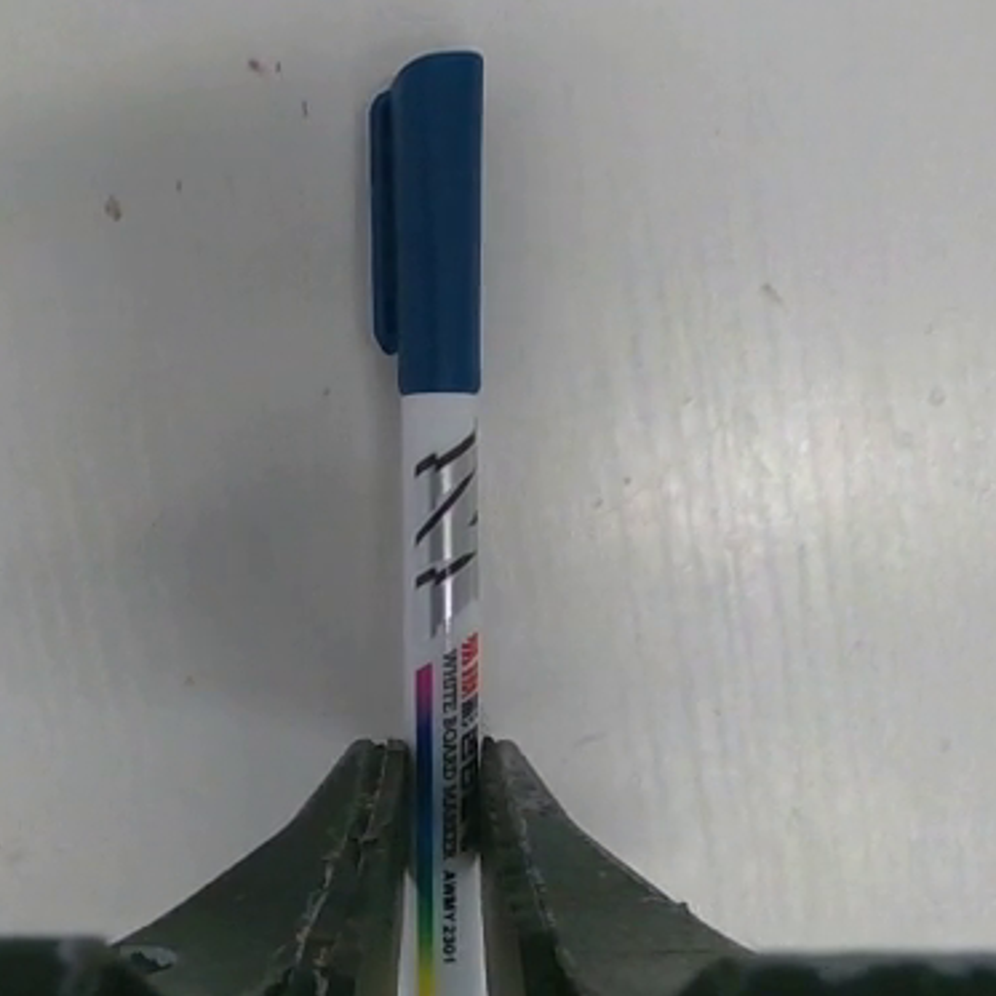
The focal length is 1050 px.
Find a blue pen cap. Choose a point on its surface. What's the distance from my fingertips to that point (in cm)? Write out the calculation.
Where the fingertips would meet: at (442, 765), depth ≈ 14.9 cm
Blue pen cap: at (425, 121), depth ≈ 13.0 cm
Ahead = object depth − fingertip depth = 13.0 − 14.9 = -1.9 cm
Right of the fingertips ≈ -0.2 cm
Down from the fingertips ≈ -8.2 cm
Total distance = √(ahead² + right² + down²) = √((-1.9)² + (-0.2)² + (-8.2)²) = 8.4 cm
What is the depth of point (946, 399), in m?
0.145
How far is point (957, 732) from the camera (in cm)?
15.5
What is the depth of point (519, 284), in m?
0.143
